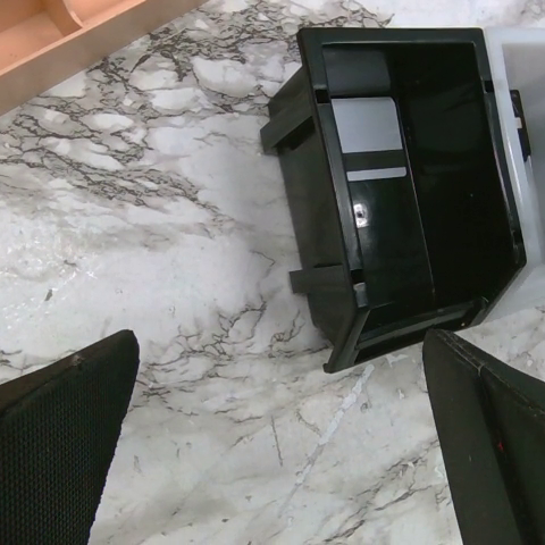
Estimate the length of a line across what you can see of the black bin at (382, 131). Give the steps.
Real size ≈ 12.8 cm
Edges: (289, 206), (506, 164)
Size in pixels = √((506 − 289)² + (206 − 164)²) = 221 px
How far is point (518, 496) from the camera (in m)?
0.087
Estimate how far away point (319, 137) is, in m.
0.243
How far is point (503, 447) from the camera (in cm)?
9.3
